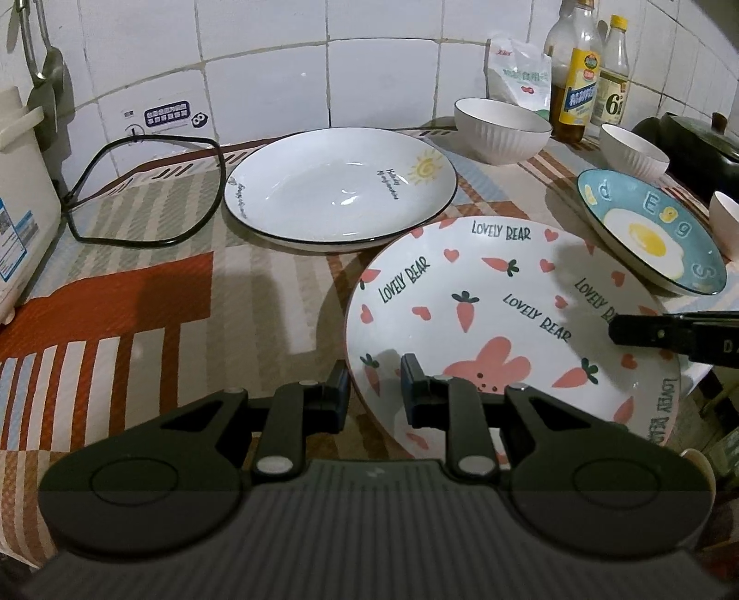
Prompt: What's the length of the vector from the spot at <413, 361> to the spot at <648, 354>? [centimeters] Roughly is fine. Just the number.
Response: 15

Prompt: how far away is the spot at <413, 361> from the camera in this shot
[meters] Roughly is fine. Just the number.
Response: 0.14

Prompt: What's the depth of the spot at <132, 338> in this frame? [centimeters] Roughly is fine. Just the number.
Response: 20

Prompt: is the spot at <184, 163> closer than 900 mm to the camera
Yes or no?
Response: Yes

